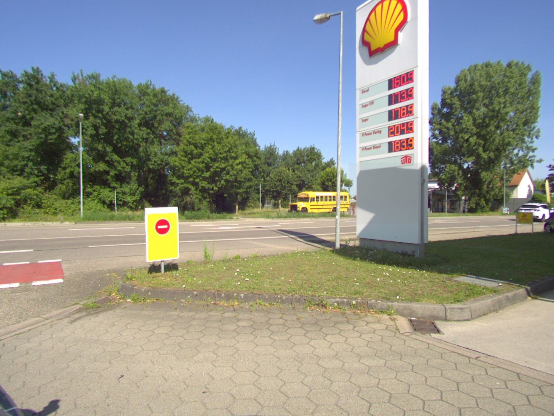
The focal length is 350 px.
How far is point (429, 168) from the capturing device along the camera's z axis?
8.82 meters

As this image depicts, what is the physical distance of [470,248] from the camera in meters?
11.2

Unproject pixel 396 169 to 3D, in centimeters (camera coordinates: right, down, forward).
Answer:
(308, -98, 916)

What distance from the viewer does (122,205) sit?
129 feet

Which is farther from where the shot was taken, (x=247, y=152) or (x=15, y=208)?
(x=247, y=152)

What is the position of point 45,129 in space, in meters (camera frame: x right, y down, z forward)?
(-21.91, -7.21, 31.38)

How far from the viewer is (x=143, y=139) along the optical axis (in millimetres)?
33869

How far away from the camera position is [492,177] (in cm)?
6055

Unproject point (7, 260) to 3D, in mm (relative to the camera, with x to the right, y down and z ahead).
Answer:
(-6515, 1245, 7989)

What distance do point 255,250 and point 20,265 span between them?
6200mm

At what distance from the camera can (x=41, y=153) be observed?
105 feet

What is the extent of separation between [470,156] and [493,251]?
56747mm

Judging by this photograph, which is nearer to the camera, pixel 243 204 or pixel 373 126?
pixel 373 126

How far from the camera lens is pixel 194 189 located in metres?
31.8

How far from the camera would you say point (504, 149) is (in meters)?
57.6

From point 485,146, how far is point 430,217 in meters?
60.9

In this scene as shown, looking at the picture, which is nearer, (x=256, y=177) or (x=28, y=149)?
(x=28, y=149)

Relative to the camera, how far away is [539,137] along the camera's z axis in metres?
62.5

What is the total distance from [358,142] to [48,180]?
35.3 metres

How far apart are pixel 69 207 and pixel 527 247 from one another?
32079mm

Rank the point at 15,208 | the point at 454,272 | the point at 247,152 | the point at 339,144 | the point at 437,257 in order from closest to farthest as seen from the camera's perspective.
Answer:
the point at 454,272, the point at 437,257, the point at 339,144, the point at 15,208, the point at 247,152

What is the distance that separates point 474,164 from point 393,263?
219 feet

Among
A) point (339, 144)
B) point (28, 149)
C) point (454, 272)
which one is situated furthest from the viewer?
point (28, 149)
